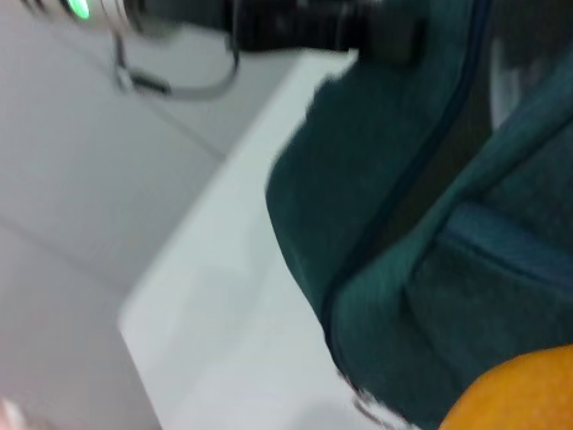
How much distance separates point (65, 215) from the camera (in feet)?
5.29

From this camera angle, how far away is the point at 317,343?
56.3 centimetres

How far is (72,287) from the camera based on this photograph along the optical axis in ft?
5.49

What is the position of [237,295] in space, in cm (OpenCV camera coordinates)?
(-4.5, 7.4, 68.4)

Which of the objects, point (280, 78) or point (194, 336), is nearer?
point (194, 336)

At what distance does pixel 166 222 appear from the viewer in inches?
66.68

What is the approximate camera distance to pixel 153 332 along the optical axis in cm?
77.2

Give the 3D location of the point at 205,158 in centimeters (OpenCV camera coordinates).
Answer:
(-18.2, -12.7, 166.6)

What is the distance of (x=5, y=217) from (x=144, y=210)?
0.940 ft

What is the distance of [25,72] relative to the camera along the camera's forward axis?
58.92 inches

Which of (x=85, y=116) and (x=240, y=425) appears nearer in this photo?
(x=240, y=425)

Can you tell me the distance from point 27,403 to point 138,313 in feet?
3.48

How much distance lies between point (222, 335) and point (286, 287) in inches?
3.29

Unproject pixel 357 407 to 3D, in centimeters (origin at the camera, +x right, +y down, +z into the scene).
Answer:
(4.7, 12.8, 49.6)

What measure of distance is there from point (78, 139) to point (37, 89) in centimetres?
12.8

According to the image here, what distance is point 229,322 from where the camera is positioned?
67.1 cm

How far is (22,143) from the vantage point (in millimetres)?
1539

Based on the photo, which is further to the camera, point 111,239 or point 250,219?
point 111,239

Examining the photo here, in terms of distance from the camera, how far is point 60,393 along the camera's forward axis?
1.76 m

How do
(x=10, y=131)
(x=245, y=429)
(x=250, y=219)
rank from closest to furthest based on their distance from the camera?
(x=245, y=429) → (x=250, y=219) → (x=10, y=131)

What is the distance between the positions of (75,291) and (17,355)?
0.19 metres

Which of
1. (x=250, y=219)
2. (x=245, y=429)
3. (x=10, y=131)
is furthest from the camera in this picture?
(x=10, y=131)

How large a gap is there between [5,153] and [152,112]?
1.005 ft
